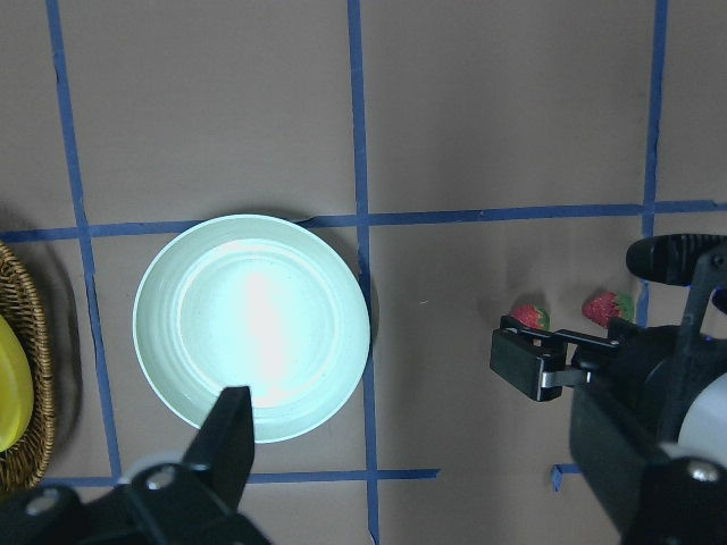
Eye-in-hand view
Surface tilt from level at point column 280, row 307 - 1 degree
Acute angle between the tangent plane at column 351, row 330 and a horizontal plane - 27 degrees
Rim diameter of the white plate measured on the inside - 184 millimeters
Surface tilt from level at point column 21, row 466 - 34 degrees
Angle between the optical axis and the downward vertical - 11 degrees
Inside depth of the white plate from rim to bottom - 19 millimeters
